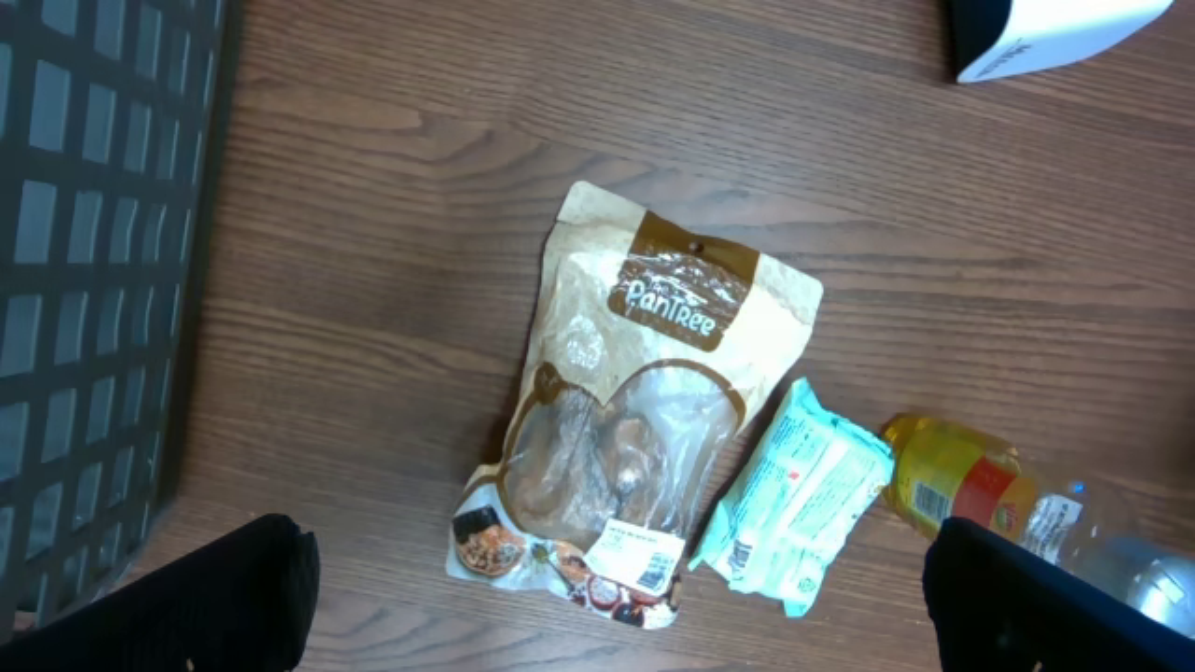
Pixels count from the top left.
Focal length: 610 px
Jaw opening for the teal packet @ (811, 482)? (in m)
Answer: 0.070 m
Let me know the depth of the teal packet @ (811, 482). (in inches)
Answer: 13.3 in
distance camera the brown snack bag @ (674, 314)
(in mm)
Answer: 337 mm
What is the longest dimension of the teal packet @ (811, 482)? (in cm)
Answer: 11.7 cm
